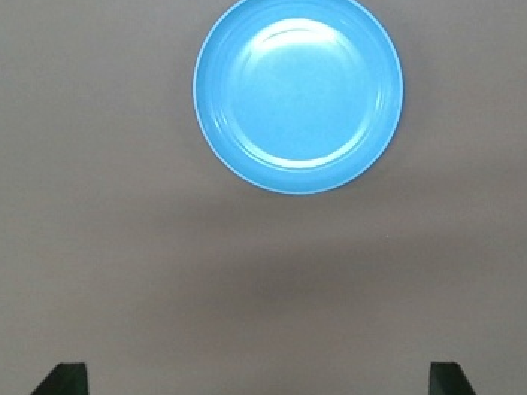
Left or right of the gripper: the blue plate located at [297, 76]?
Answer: From what I can see, right.
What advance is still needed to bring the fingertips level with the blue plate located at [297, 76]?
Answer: That'd be 0.408 meters.
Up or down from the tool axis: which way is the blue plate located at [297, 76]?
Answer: It's up.
